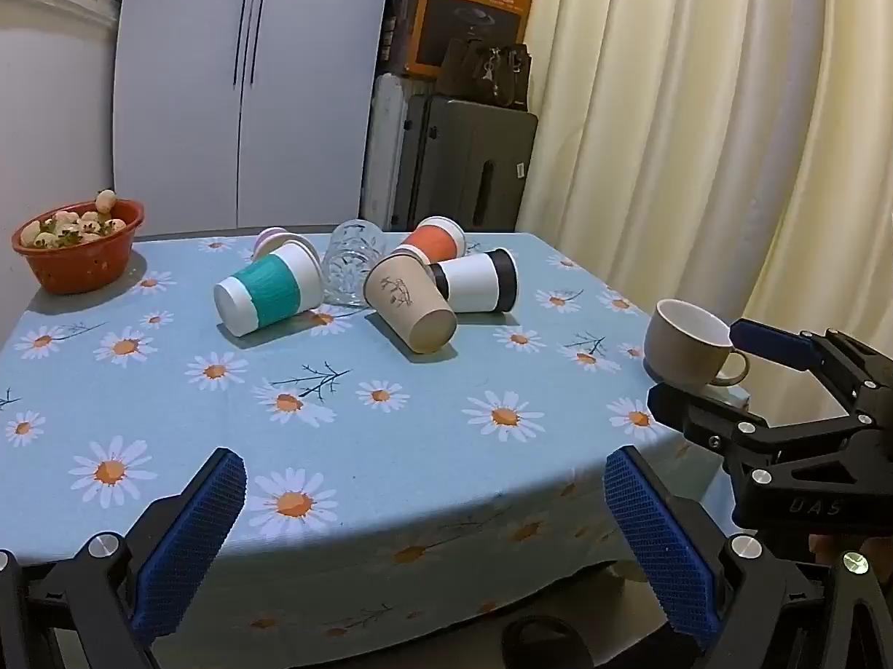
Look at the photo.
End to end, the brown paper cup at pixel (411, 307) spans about 10.3 centimeters.
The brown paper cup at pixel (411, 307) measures 5.8 centimeters across.
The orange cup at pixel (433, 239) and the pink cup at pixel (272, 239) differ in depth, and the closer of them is the pink cup.
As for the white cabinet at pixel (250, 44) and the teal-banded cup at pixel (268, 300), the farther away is the white cabinet.
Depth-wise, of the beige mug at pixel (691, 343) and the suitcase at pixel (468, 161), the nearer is the beige mug.
